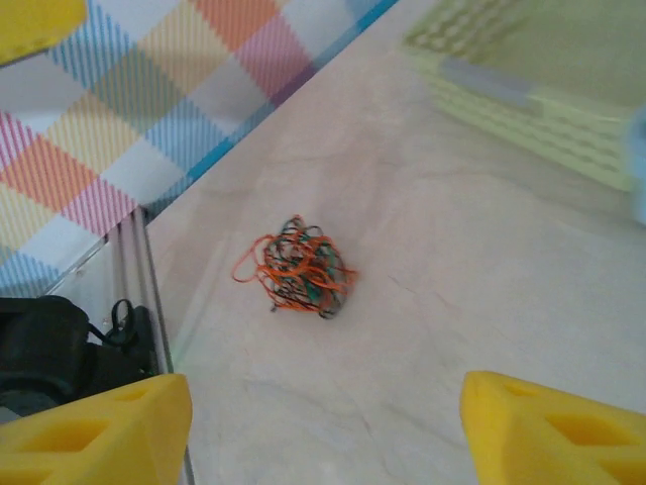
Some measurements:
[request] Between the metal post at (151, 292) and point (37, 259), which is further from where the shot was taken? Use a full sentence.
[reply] As for point (37, 259) and the metal post at (151, 292), the farther away is point (37, 259).
